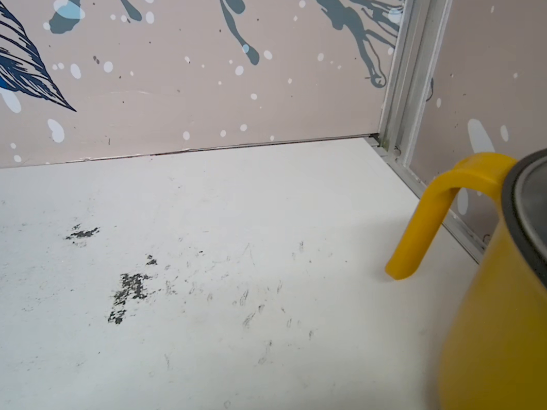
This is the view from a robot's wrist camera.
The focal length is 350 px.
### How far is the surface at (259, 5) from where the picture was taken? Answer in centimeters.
42.6cm

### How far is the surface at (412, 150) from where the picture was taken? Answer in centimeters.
48.3cm

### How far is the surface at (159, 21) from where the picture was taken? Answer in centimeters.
41.1cm

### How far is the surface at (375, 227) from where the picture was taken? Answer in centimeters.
33.7cm

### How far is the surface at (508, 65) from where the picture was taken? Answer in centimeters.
34.0cm

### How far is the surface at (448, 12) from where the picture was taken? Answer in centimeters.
42.2cm

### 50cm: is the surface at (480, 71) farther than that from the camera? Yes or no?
no

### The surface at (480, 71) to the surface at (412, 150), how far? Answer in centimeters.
12.4cm

